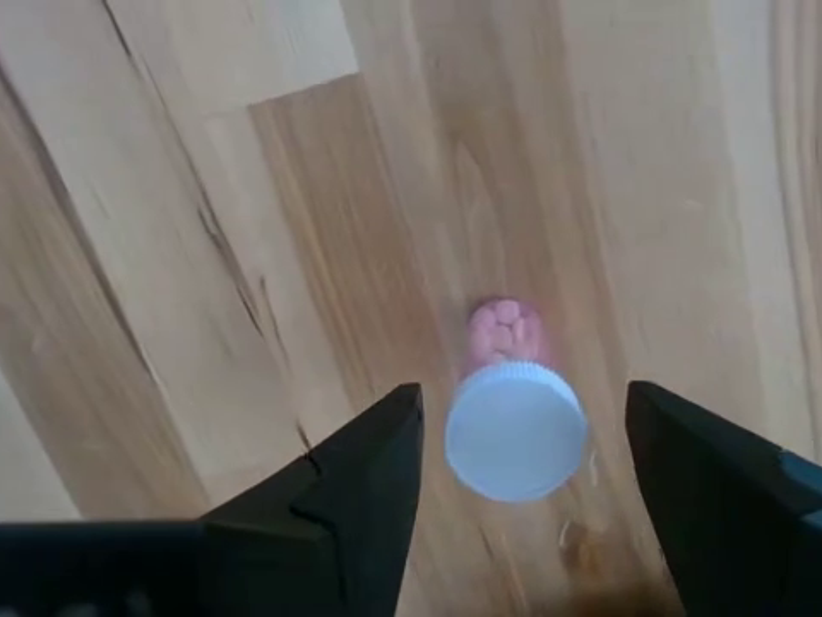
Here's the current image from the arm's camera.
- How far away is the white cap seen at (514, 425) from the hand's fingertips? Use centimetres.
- 1.0 cm.
